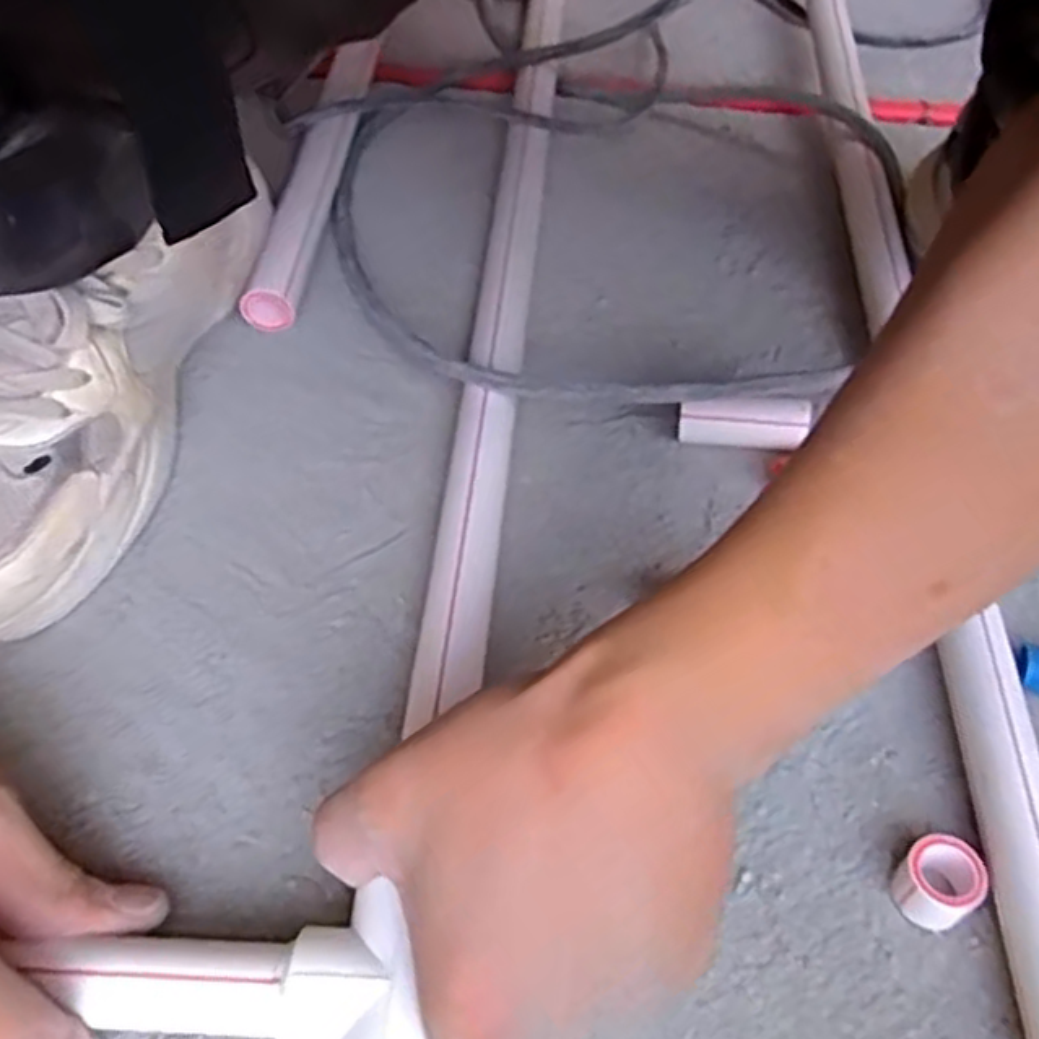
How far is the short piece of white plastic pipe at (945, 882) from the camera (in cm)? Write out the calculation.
Edges: (938, 832), (938, 932)
True span ≈ 3.3 cm
Span in the image = 932 − 832 = 100 px
Focal length ≈ 990 px
Distance = focal length × true span / span in the image = 990 × 3.3 / 100 = 32.7 cm
